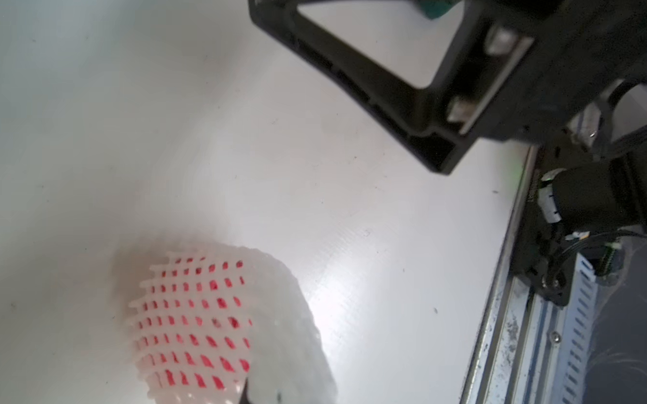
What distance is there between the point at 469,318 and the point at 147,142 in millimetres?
304

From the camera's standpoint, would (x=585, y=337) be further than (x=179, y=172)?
Yes

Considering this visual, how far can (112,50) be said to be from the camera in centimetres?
21.3

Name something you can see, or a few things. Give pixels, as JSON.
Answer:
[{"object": "red apple", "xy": [197, 318]}]

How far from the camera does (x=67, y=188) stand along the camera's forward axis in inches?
7.20

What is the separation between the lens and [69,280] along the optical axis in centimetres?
17.4

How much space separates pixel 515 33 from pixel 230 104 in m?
0.209

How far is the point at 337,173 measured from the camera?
11.03 inches

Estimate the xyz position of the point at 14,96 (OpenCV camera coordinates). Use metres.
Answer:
(-0.196, -0.063, 0.178)

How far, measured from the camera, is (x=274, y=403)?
0.237ft

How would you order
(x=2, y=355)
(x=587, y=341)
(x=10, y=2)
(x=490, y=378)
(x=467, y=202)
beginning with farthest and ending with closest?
(x=587, y=341) > (x=467, y=202) > (x=490, y=378) > (x=10, y=2) > (x=2, y=355)

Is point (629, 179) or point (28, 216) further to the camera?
point (629, 179)

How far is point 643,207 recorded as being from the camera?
31.9cm

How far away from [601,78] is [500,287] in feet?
0.932

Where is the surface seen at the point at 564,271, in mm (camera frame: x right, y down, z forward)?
(239, 66, 370)

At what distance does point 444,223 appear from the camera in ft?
1.066

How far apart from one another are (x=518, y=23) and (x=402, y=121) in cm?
3.6

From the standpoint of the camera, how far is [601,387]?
368 mm
